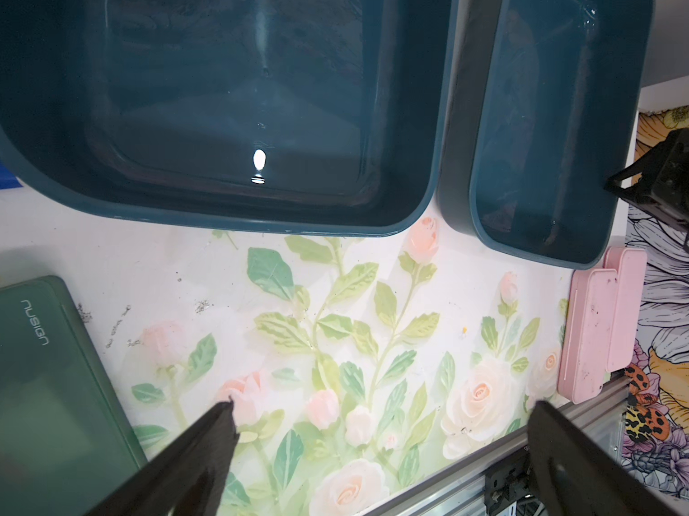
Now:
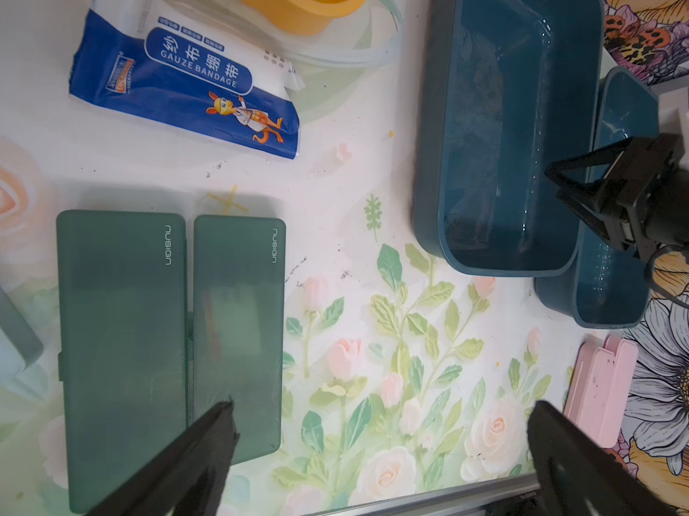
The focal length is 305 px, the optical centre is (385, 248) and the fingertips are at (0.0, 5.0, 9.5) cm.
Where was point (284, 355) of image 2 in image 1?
[144, 432]
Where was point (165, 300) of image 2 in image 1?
out of view
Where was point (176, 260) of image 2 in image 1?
out of view
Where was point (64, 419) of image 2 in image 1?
out of view
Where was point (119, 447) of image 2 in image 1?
out of view
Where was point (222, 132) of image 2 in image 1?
out of view
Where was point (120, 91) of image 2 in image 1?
out of view
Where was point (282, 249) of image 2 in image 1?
[69, 316]
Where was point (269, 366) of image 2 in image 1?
[119, 455]
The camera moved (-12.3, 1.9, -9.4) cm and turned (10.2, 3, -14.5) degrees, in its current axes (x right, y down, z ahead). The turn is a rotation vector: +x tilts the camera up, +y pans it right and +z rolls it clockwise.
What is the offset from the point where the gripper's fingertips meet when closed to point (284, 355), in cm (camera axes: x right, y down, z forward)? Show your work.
Same point in image 1: (144, 432)
Lens distortion: small
Corrected for the turn = (144, 432) rotated by (-10.2, -3, 14.5) degrees = (32, 443)
Parallax in x = 32 - 284 = -252 px
Pixels from centre = 32 - 385 = -353 px
Depth = (focal length · move right - pixels from centre · move ahead) / parallax = (305 · (-12.3) - (-353) · (-9.4)) / (-252) = (-3751.5 - 3318.2) / (-252) = -7069.7 / (-252) = 28.1 cm
Right of the camera ≈ -9.3 cm
Down from the camera ≈ 9.3 cm
Offset = (right, down, depth) - fingertips = (-9.3, 9.3, 28.1) - (0.0, 5.0, 9.5) = (-9.3, 4.3, 18.6) cm
Would the fingertips close on that exact spot? no
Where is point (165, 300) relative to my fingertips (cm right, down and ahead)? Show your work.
Same point in image 1: out of view, so can't triangulate
Estimated depth ≈ 21.9 cm
Right of the camera ≈ -15.8 cm
Down from the camera ≈ 3.5 cm
Offset = (right, down, depth) - fingertips = (-15.8, 3.5, 21.9) - (0.0, 5.0, 9.5) = (-15.8, -1.5, 12.4) cm
Would the fingertips close on that exact spot? no
